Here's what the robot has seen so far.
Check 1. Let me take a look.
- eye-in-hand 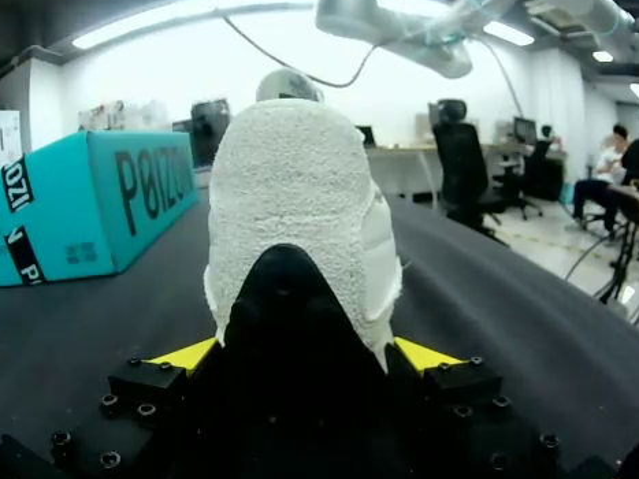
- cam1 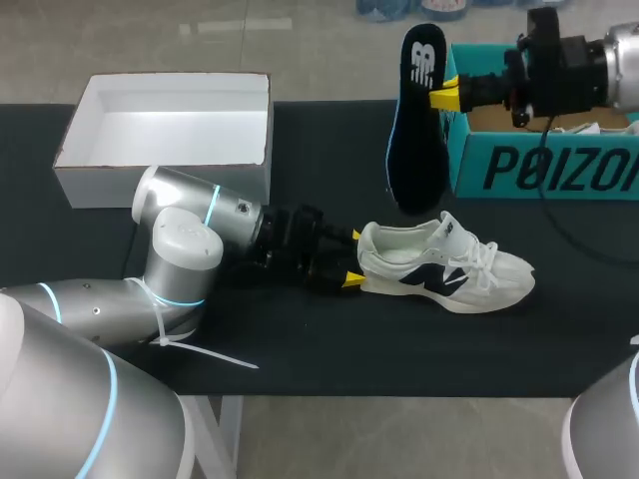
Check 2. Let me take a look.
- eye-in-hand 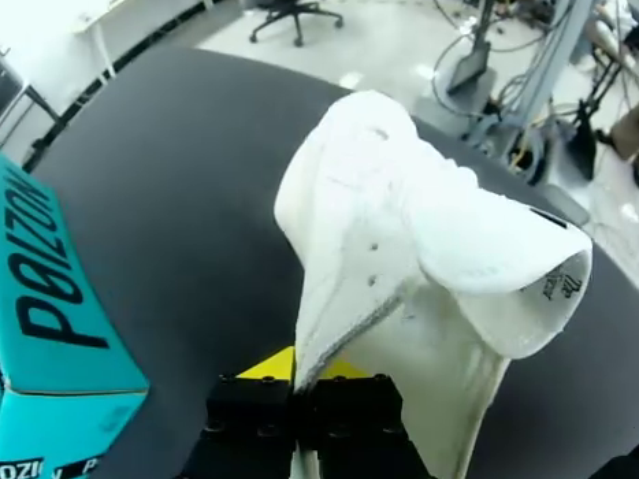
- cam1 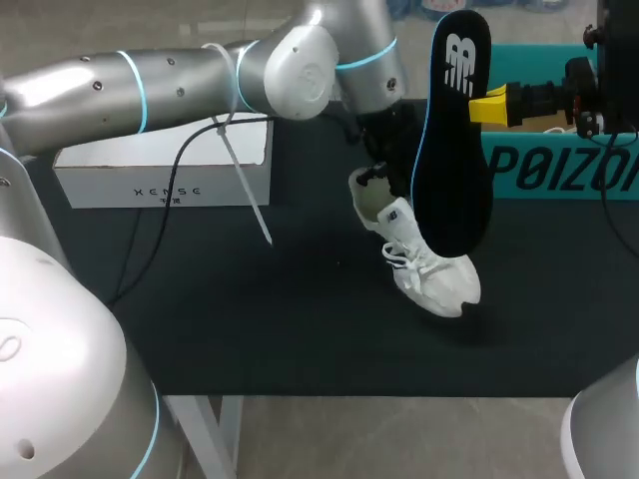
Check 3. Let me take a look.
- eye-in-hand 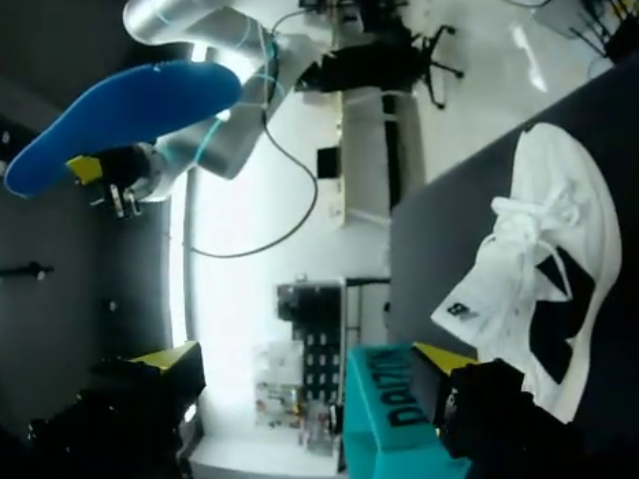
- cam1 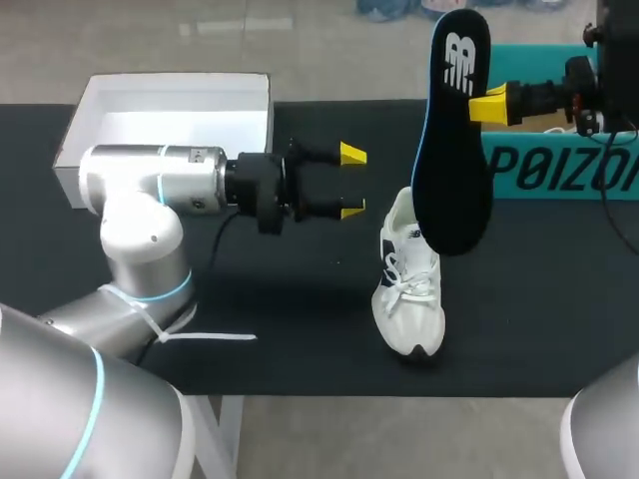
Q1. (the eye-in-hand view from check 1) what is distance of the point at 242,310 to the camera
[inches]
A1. 3.1 in.

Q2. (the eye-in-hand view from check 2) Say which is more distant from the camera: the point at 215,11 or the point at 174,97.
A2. The point at 215,11.

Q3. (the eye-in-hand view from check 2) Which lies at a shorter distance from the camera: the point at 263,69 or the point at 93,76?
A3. The point at 263,69.

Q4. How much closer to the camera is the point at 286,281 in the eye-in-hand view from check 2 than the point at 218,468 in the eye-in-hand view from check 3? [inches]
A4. 89.8 in.

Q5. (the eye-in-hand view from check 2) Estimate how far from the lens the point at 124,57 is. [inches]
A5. 76.5 in.

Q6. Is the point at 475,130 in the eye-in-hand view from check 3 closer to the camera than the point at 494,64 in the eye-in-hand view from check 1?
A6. Yes.

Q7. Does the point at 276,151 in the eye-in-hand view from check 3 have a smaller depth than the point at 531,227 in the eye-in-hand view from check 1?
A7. No.

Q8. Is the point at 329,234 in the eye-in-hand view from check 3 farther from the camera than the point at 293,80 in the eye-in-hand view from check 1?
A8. Yes.

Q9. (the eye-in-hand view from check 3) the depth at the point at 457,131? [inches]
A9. 69.6 in.

